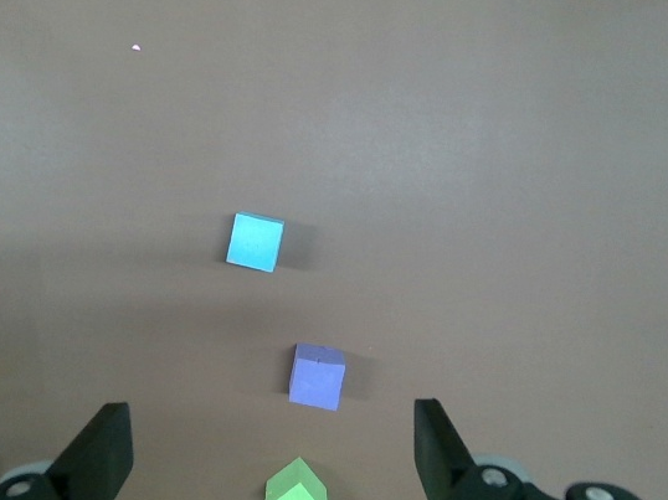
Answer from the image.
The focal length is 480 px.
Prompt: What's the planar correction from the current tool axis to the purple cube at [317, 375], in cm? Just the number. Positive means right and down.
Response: [+2.9, +16.8]

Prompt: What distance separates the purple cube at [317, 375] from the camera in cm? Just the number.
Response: 59.5

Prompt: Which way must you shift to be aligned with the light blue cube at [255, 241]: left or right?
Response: left

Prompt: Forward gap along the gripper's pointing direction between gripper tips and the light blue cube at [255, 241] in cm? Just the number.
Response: 42.0

